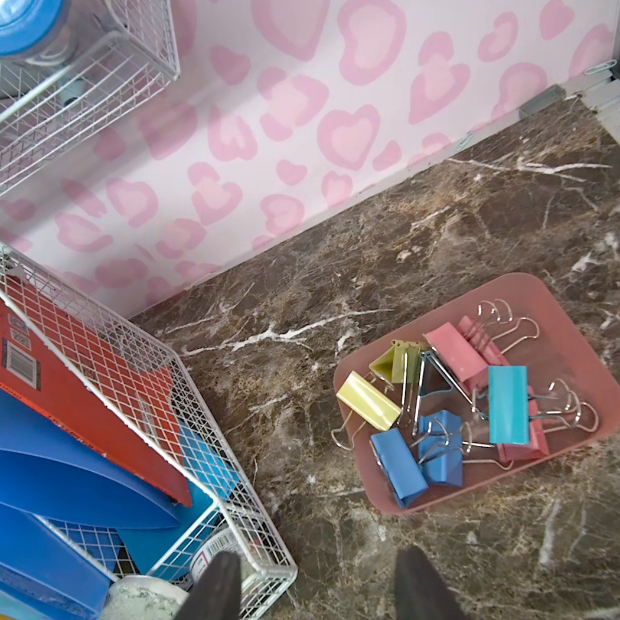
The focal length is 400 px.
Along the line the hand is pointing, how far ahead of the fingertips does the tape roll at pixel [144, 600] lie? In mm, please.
The approach depth from the fingertips to the tape roll at pixel [144, 600] is about 124mm.
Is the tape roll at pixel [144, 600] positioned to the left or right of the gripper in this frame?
With respect to the fingers, the tape roll at pixel [144, 600] is located on the left.
